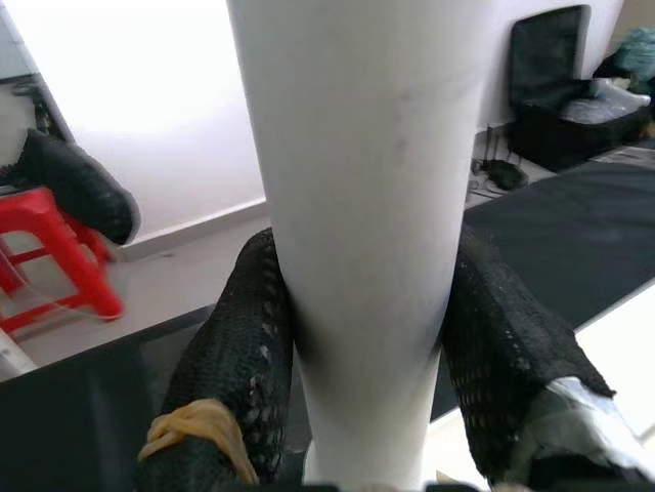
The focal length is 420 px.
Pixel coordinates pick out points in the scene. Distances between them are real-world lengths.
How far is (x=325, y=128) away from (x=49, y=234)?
110.1cm

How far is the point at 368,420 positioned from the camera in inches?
3.34

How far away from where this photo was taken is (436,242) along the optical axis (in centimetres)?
6.1

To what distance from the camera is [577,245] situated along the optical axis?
315 millimetres

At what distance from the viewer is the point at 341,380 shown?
7.8cm

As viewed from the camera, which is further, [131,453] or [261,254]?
[131,453]

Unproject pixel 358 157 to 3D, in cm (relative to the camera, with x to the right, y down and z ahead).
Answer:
(0.4, -1.1, 5.4)

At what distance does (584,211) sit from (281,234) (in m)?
0.360

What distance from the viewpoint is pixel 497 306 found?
2.51 inches

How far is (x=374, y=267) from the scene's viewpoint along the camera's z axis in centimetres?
6.0

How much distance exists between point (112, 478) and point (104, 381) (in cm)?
6.3

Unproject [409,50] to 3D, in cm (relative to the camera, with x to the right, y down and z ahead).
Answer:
(1.0, -2.4, 5.1)

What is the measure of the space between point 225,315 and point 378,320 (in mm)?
24

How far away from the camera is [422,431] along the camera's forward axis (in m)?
0.095

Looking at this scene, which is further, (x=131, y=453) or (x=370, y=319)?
(x=131, y=453)

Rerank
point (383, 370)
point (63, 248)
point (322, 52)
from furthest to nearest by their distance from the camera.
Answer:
point (63, 248), point (383, 370), point (322, 52)

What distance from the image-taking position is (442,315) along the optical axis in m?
0.074

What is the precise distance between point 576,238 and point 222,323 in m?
0.333

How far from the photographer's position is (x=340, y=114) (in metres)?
0.053

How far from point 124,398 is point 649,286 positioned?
323 millimetres

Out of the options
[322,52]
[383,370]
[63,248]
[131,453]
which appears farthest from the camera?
[63,248]

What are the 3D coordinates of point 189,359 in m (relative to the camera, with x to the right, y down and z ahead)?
(-0.020, 0.017, 0.060)

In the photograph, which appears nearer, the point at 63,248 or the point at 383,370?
the point at 383,370
